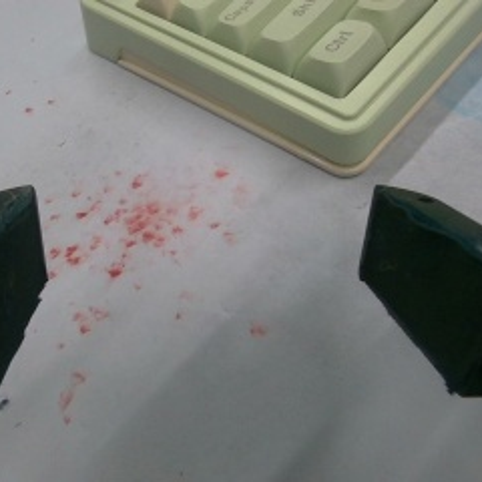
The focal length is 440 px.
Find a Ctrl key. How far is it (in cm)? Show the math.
Location: (344, 55)
Edge pixels: (319, 38), (361, 77)
Size in pixels = sqrt((361 - 319)^2 + (77 - 38)^2) = 57 px
Real size ≈ 1.7 cm
Distance from the camera = focal length * real size / size in pixels = 440 * 1.7 / 57 = 13.1 cm
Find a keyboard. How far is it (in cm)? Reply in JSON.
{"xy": [318, 71], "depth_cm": 12.7}
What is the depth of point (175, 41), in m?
0.158
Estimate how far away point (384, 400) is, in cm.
10.5
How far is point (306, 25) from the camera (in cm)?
13.3
